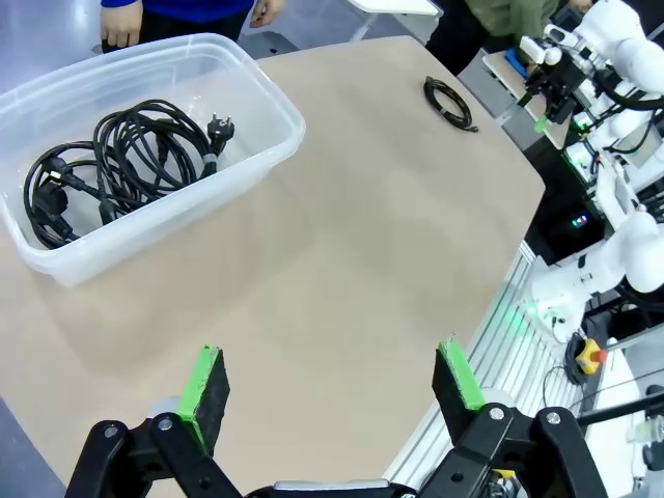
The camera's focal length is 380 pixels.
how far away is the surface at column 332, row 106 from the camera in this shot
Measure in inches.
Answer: Looks like 25.0 in.
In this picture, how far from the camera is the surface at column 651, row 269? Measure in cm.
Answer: About 58.7 cm from the camera.
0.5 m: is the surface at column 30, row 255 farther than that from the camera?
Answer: No
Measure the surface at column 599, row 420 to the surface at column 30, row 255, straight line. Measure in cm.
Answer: Roughly 90.6 cm in a straight line.
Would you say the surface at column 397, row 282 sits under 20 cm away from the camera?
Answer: No
